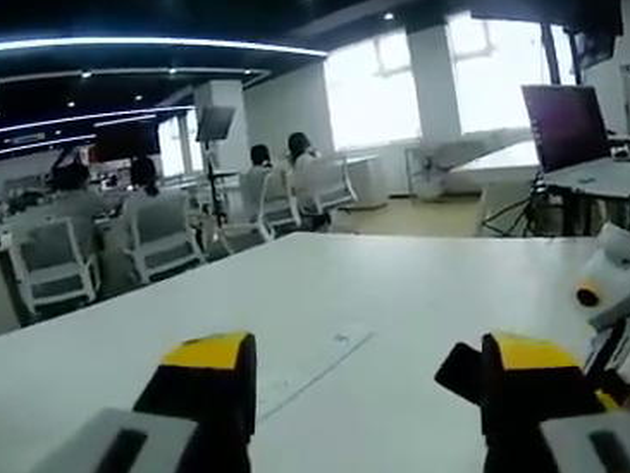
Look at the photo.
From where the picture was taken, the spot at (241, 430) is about 8 cm away.
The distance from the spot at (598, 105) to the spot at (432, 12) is 423 cm.
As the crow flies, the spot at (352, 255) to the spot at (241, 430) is 81 cm.
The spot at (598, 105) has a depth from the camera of 79 cm.
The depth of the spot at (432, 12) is 402 cm.
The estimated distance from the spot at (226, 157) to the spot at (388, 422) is 585 cm.
